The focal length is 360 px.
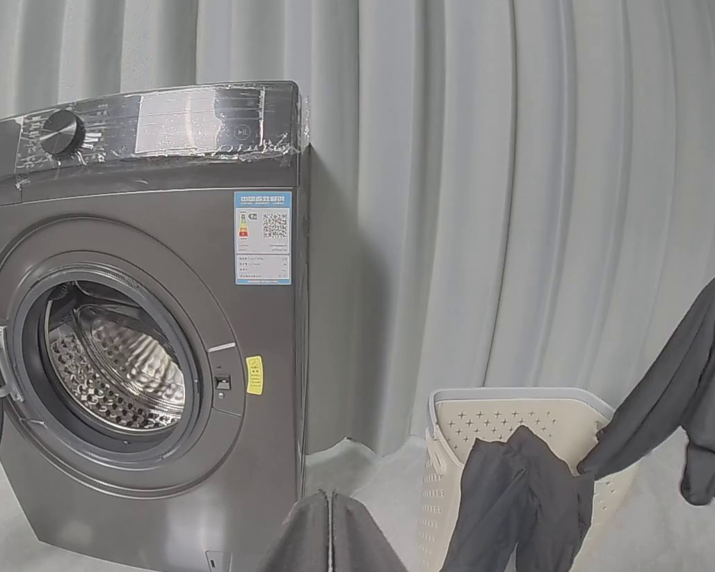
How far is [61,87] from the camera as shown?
0.73 metres

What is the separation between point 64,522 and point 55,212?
61.2 centimetres

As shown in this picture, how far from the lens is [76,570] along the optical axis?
480 mm

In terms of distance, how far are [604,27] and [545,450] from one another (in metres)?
1.07

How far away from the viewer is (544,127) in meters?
0.83

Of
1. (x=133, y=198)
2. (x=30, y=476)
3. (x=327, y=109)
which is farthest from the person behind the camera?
(x=327, y=109)

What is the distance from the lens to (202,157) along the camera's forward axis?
37.7 centimetres

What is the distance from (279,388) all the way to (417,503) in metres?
0.61

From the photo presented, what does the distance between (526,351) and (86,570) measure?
1.20m

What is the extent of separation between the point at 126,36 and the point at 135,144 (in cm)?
72.4

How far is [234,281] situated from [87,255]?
21.2 centimetres

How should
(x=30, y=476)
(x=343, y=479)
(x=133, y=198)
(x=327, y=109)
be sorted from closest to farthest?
(x=133, y=198) → (x=30, y=476) → (x=327, y=109) → (x=343, y=479)

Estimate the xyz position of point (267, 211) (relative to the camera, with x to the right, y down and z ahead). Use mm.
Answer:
(-104, -87, 408)

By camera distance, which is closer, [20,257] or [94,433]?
[20,257]

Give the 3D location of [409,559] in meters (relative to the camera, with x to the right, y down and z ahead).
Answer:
(0.124, 0.584, 0.655)

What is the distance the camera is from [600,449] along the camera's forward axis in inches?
18.34

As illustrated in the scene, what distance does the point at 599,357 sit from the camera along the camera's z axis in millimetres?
997

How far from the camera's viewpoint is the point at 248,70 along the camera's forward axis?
769 mm

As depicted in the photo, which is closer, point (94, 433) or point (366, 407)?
point (94, 433)

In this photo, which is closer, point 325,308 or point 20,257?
point 20,257

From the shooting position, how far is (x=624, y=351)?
1009mm

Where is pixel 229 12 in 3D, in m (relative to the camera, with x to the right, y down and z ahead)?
(-0.289, -0.665, 0.716)

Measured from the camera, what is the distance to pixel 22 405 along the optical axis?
0.44m
